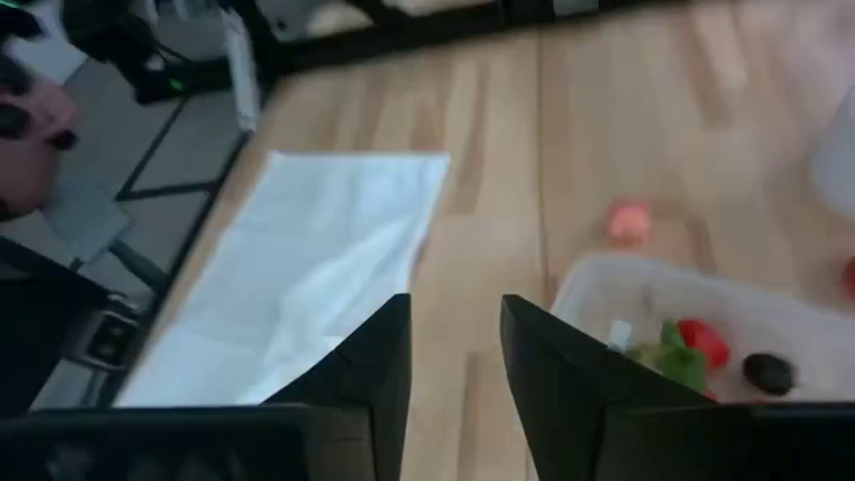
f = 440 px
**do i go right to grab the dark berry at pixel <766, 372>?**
yes

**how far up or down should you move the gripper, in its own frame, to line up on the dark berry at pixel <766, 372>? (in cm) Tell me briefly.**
Move the gripper 10.1 centimetres down.

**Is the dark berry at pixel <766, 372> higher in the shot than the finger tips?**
No.

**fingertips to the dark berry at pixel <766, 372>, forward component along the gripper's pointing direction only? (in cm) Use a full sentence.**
Depth-wise, along the approach, the dark berry at pixel <766, 372> lies in front of the fingers by 10.8 centimetres.

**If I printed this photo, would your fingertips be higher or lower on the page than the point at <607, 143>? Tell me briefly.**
The fingertips are lower in the photo.

